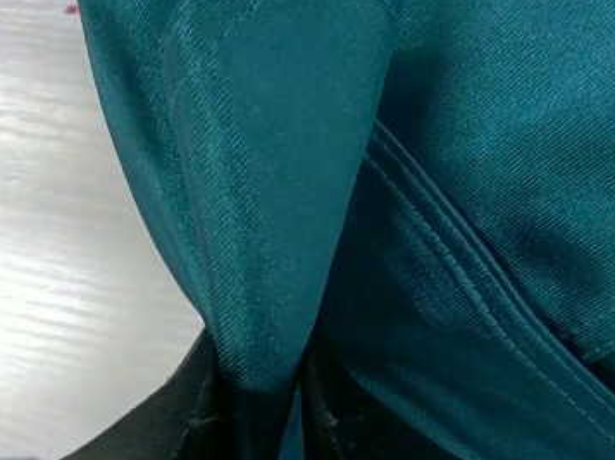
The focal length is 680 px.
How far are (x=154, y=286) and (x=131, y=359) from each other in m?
0.024

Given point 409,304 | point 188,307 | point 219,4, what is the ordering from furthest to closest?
point 188,307 > point 409,304 > point 219,4

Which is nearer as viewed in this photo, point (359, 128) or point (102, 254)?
point (359, 128)

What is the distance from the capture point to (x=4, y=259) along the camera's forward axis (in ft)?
0.599

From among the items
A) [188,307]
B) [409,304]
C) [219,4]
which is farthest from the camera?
[188,307]

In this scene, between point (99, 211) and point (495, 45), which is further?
point (99, 211)

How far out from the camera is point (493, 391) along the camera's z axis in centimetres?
13.3

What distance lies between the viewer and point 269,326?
0.389ft

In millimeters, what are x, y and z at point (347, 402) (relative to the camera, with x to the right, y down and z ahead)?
(6, 27, 107)

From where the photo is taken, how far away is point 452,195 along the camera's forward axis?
12.6 cm

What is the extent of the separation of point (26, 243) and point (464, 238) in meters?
0.117

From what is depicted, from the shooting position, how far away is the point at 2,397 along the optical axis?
199 millimetres

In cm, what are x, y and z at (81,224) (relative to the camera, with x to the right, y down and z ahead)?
(-5.7, -0.1, 16.8)

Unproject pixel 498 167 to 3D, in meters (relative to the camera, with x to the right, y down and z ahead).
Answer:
(0.034, -0.011, 0.121)

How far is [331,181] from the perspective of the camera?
0.120m

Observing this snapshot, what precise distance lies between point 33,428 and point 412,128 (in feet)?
0.485

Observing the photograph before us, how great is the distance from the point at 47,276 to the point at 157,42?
0.283 ft

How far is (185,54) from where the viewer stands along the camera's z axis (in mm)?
111

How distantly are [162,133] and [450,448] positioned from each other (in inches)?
3.42

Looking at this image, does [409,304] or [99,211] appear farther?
[99,211]

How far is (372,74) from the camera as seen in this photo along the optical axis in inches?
4.76

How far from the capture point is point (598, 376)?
0.126 metres

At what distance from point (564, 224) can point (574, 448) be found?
0.148 feet
